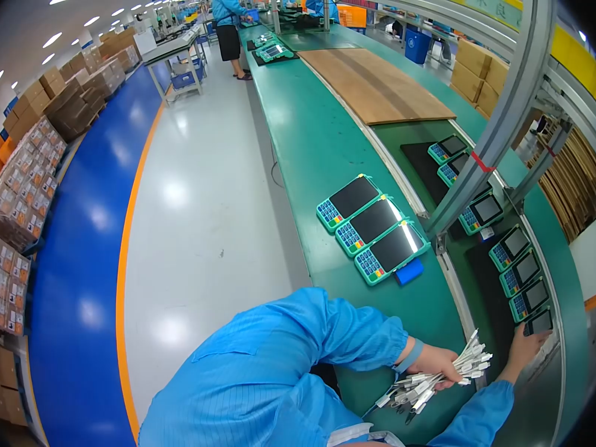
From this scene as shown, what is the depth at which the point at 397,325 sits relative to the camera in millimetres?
349

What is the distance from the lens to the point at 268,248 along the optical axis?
1.325 meters

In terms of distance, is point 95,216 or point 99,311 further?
point 95,216

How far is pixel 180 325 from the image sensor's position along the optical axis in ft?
3.421

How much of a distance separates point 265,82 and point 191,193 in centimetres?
100.5

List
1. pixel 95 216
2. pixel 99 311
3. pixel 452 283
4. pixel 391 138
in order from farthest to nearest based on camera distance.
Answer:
pixel 95 216 > pixel 99 311 > pixel 391 138 > pixel 452 283

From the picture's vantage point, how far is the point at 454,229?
0.490m

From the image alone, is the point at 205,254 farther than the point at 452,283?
Yes

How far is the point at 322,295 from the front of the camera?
0.372 meters

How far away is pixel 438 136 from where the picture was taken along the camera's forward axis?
2.238ft

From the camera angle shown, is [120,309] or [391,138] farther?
[120,309]

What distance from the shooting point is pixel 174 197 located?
5.113 ft

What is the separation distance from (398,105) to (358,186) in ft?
1.250

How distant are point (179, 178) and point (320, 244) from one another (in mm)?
1562

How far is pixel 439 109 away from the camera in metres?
0.739

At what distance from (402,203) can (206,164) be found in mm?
1571

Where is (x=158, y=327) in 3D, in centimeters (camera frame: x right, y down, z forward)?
(-77.7, 58.9, 102.5)

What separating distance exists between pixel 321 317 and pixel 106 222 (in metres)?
2.181

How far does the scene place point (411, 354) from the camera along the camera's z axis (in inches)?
12.74

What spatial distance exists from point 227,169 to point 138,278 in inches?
40.37

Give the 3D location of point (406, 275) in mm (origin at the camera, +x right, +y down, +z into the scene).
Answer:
(227, 107, 433)

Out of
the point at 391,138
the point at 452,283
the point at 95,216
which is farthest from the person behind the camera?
the point at 95,216

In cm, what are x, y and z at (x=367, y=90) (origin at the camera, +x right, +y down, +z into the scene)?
(30.1, -56.0, 82.6)
